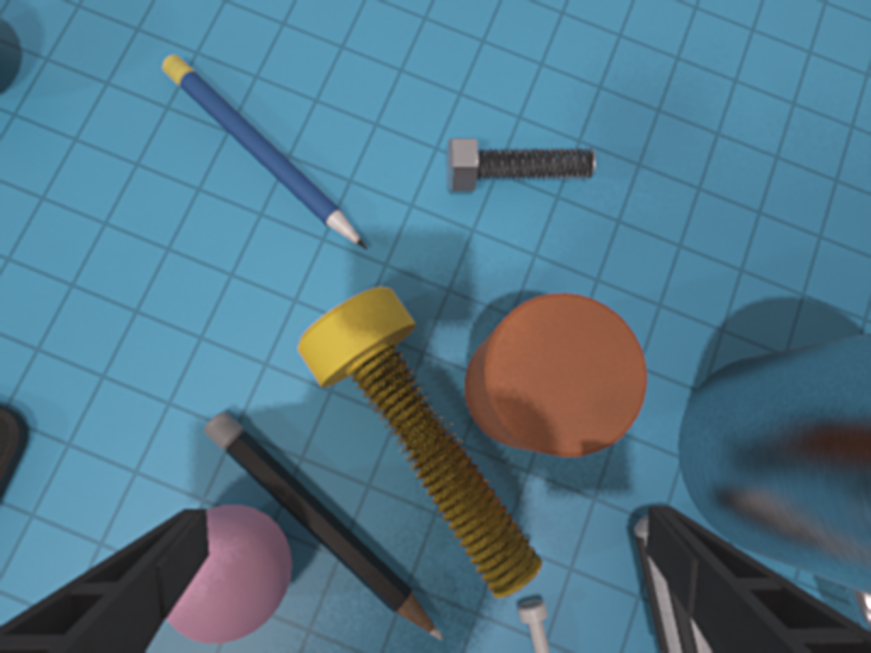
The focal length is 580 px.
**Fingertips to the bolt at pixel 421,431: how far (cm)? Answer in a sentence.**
Right now, the bolt at pixel 421,431 is 8.0 centimetres from the gripper tips.

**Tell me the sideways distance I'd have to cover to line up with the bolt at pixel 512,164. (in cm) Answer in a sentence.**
The side-to-side move that centers the gripper on the bolt at pixel 512,164 is 3.2 centimetres right.

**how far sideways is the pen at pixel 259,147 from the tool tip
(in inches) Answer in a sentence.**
The off-center distance of the pen at pixel 259,147 from the gripper centerline is 2.5 inches left.

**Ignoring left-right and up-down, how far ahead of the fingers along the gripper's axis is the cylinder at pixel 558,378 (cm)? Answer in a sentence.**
Counting only the direction the gripper points, the cylinder at pixel 558,378 is ahead of the jaw tips by 5.4 centimetres.

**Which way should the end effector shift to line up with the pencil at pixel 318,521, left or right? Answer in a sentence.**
The pencil at pixel 318,521 is positioned to the gripper's left.

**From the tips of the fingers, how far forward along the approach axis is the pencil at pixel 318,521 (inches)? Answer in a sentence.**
The approach-axis offset between the TCP and the pencil at pixel 318,521 is 3.3 inches.

